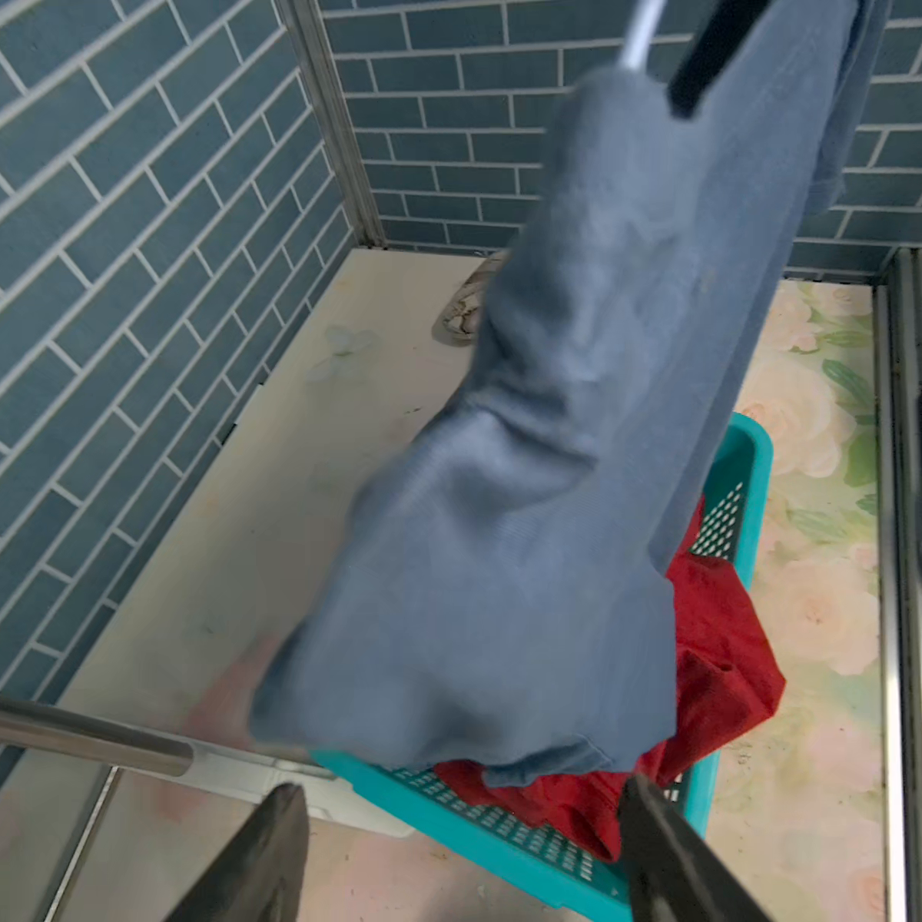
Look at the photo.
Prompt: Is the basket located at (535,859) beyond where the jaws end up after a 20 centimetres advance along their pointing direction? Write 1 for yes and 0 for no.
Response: 0

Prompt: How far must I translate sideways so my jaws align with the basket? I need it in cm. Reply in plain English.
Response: The TCP must translate sideways to align with the basket, by 4.2 centimetres right.

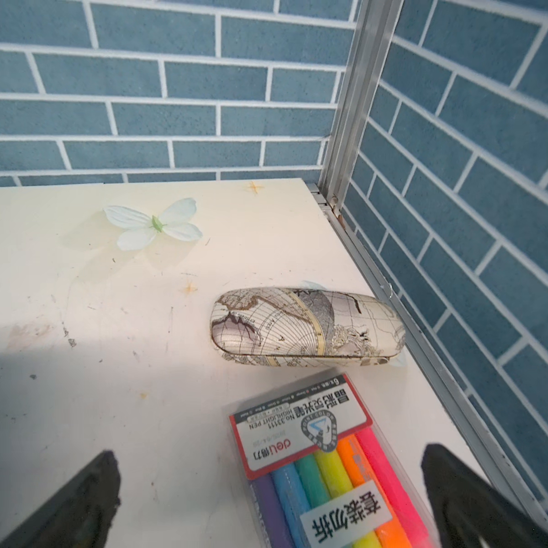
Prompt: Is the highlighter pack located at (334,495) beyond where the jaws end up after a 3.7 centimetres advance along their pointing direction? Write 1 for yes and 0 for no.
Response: 1

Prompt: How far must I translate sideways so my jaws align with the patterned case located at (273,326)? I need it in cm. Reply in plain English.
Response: The TCP must translate sideways to align with the patterned case, by 0.5 centimetres right.

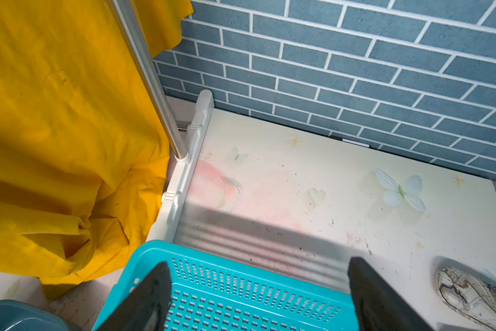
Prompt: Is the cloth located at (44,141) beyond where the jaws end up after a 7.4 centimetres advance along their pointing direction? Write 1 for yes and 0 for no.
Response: 1

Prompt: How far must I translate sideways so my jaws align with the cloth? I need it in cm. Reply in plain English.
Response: The TCP must translate sideways to align with the cloth, by 23.2 centimetres left.

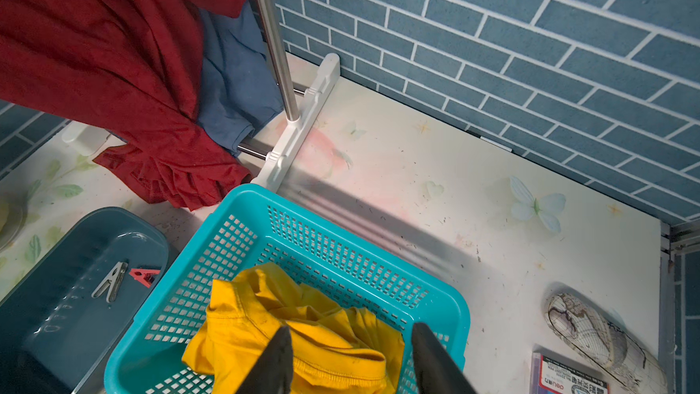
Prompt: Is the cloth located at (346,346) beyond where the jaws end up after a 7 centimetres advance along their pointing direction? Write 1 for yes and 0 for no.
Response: 1

